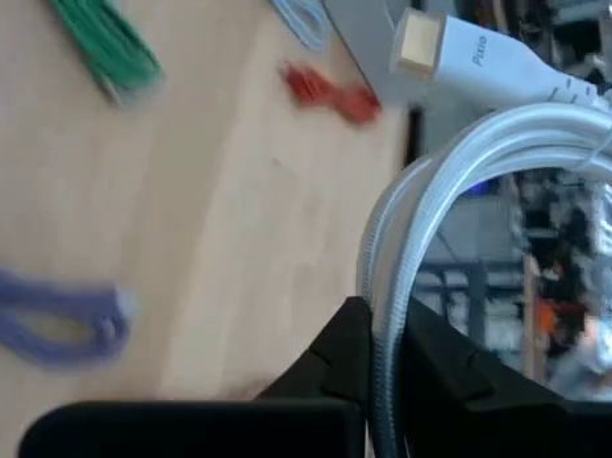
Prompt: Compute the depth of the white plug in camera coordinates. Give it in centimeters. Format: JSON
Response: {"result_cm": 10.8}

Prompt: How long does the white plug measure from end to end in centimeters? Format: JSON
Response: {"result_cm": 5.1}

Prompt: What gripper opening do I need for the white plug in centimeters? Format: JSON
Response: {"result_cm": 1.9}

